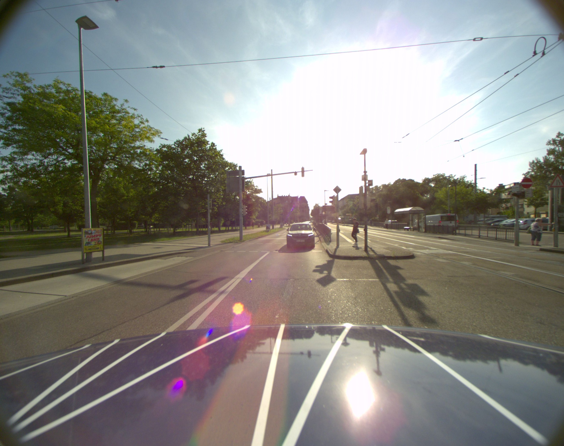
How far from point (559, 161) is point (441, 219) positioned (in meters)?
30.7

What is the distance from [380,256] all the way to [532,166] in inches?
2024

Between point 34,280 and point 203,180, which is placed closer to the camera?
point 34,280

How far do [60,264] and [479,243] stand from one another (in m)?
22.1

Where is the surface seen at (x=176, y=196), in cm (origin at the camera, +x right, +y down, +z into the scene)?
(-1202, -323, 2226)

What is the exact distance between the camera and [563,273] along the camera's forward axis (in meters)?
5.84

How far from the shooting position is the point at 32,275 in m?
6.13

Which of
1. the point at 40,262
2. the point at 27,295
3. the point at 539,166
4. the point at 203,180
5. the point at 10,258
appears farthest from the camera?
the point at 539,166

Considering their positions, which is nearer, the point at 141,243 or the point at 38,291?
the point at 38,291

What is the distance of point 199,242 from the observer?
16208 millimetres

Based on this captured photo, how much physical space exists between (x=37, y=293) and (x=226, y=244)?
10.5m

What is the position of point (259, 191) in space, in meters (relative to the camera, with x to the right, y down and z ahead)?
(-4.21, -6.13, 36.09)

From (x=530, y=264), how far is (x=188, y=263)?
510 inches

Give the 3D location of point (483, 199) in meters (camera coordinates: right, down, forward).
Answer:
(31.10, -4.05, 30.70)

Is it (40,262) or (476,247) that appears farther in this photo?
(476,247)

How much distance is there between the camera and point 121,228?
4455cm

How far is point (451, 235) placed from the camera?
18470mm

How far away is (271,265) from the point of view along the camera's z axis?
7887 mm

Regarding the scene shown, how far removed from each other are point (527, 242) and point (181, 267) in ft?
70.1

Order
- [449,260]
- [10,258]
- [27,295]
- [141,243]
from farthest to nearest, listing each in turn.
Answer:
[141,243] → [10,258] → [449,260] → [27,295]

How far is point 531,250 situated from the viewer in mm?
9717

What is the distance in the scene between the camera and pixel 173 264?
27.6 ft

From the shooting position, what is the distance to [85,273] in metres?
6.45
